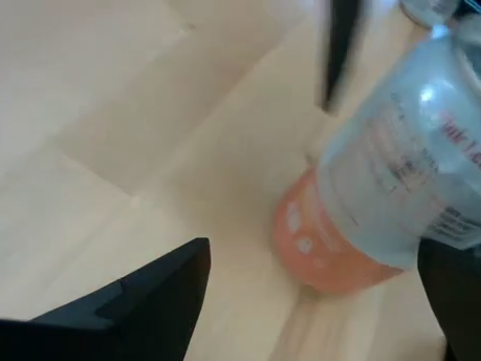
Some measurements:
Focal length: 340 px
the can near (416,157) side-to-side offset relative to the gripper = Right 29mm
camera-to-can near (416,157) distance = 99mm
